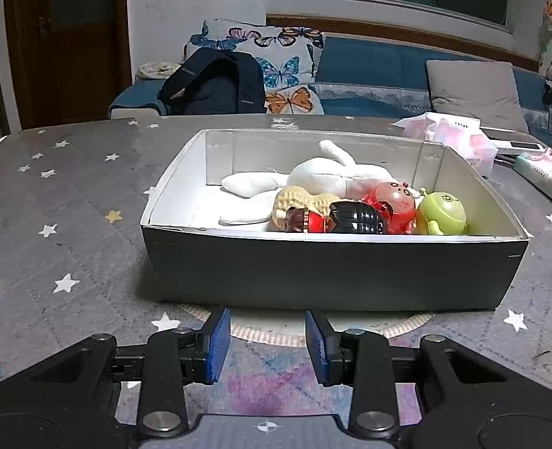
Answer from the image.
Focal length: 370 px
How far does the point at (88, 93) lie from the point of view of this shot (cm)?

207.5 centimeters

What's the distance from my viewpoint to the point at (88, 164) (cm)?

47.5 centimeters

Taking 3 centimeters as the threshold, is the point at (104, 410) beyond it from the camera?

yes

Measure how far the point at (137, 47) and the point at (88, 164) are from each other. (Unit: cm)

171.7 centimeters

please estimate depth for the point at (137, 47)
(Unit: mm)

1818 millimeters

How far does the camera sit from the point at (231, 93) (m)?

1.326 meters

